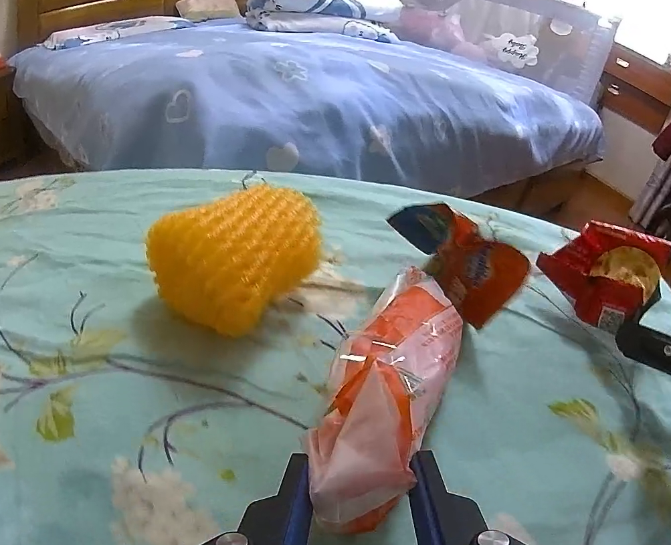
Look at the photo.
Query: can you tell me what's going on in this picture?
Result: a gripper is at a crumpled wrapper on a green floral cloth with other bits of packaging around, and there's a bed in the background.
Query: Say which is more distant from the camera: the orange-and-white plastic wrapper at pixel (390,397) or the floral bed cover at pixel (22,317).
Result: The floral bed cover
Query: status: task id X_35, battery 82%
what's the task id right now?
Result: the task id is X_35.
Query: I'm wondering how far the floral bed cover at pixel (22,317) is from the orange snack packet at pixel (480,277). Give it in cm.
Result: 25.6 cm
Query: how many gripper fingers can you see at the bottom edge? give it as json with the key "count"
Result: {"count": 2}
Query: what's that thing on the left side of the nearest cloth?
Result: a yellow foam net sleeve
